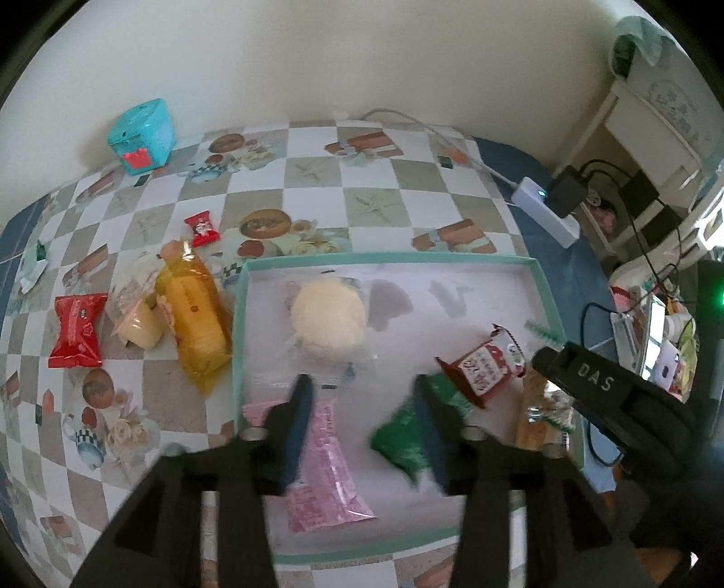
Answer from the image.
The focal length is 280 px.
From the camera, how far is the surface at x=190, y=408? 182 millimetres
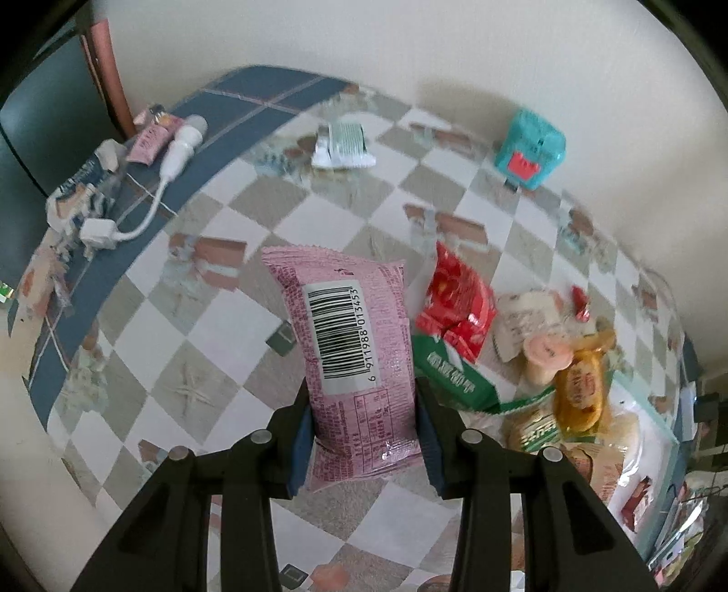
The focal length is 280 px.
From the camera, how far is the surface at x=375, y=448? 96 millimetres
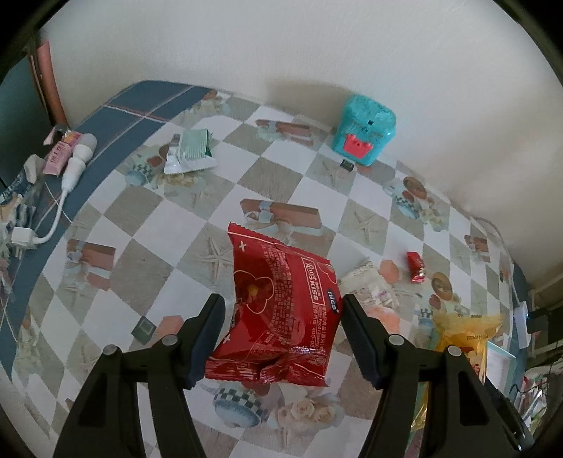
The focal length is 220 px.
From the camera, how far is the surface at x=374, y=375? 61 millimetres
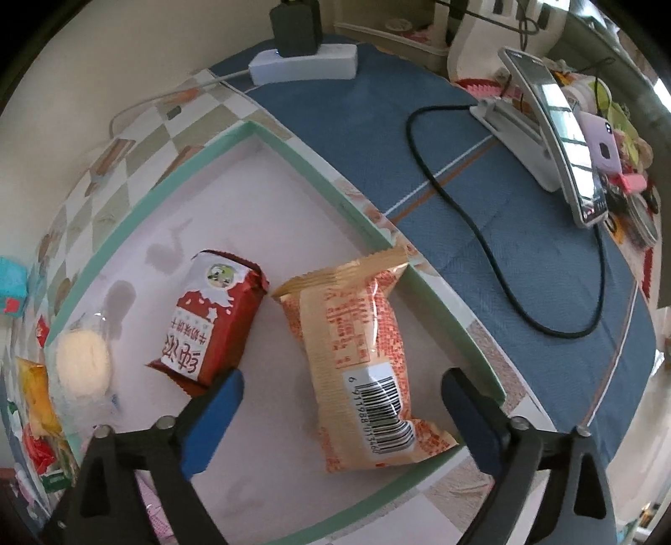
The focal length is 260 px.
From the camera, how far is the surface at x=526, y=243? 142 millimetres
